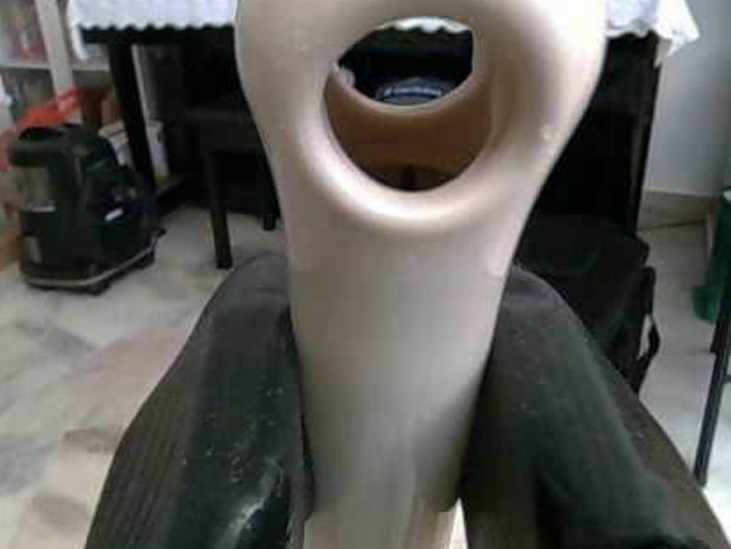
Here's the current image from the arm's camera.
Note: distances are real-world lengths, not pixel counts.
If I drew a straight line from pixel [376, 241] to pixel [280, 342], how long would it be? Answer: 0.8 inches
If I drew a straight line from pixel [650, 62] to pixel [450, 309], how long would it be? Answer: 53.5 inches
If I drew a straight line from pixel [620, 46] to pixel [307, 216], how long would it be? Answer: 54.3 inches
Estimate how far from the lens pixel [620, 46] is. Answer: 50.9 inches
What's the depth to pixel [280, 342]? Answer: 2.9 inches
How far into the scene is pixel [354, 482], counting from the camera? Answer: 3.0 inches
How much greater is the camera distance to pixel [650, 62] than to pixel [307, 216]? Answer: 47.7 inches
Does pixel [376, 241] lie beyond 4.5 inches of the camera? True or false? Answer: false
